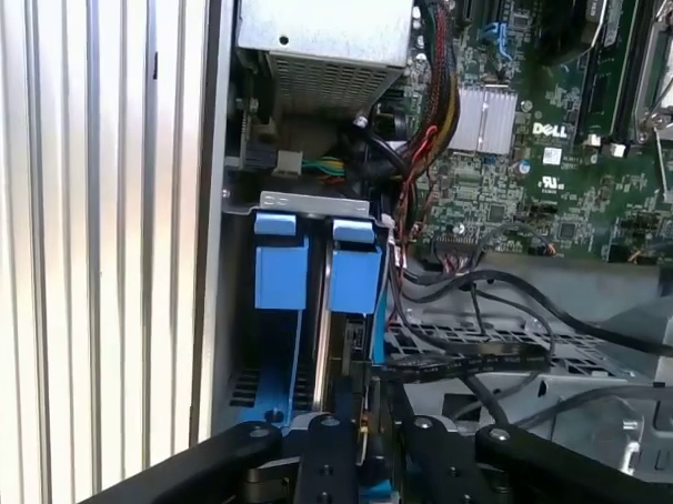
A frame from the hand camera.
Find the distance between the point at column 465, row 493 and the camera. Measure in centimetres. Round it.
7 centimetres.
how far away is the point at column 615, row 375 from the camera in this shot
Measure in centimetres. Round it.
27 centimetres.
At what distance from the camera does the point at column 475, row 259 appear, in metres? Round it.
0.32 metres.
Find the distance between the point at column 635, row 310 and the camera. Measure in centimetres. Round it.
29 centimetres.
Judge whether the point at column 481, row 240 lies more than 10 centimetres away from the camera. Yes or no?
Yes.
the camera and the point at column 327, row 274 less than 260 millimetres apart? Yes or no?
Yes.
